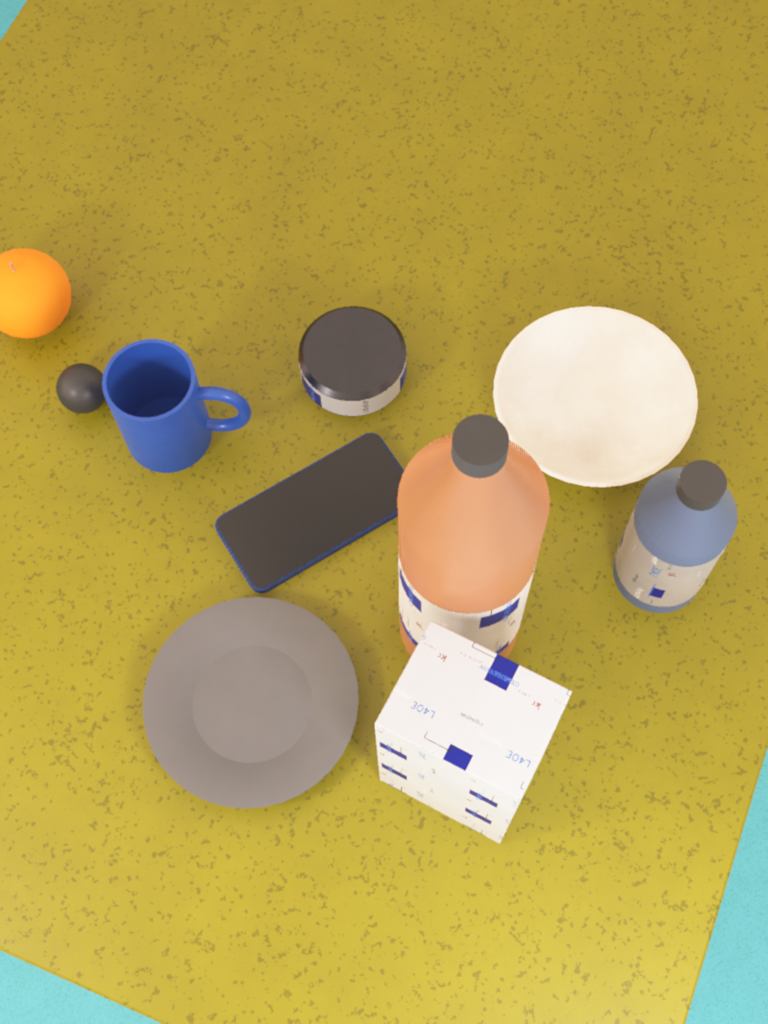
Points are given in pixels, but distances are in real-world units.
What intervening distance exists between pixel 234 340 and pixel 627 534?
364 millimetres

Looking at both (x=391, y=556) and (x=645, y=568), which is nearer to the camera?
(x=645, y=568)

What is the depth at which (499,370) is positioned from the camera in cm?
100.5

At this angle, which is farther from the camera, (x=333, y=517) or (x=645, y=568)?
(x=333, y=517)

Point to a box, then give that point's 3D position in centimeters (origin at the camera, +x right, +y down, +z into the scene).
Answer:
(466,730), at (4.8, 12.8, 76.4)

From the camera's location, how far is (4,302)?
101.4 centimetres

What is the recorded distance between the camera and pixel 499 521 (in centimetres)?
71.6

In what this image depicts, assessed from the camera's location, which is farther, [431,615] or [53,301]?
[53,301]

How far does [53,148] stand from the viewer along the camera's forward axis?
1.142 metres

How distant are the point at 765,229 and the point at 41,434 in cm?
62.3

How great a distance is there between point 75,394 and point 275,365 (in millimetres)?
160

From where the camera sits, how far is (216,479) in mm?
1016

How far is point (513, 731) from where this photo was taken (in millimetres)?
764

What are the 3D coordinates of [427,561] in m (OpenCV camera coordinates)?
(0.025, 0.028, 0.749)

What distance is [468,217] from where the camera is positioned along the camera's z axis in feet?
3.631

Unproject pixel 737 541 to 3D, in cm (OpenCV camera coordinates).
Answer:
(26.9, 2.2, 98.9)

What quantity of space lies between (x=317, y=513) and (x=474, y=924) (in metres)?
0.320

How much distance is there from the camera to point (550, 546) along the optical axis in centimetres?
98.9

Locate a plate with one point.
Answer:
(250, 702)
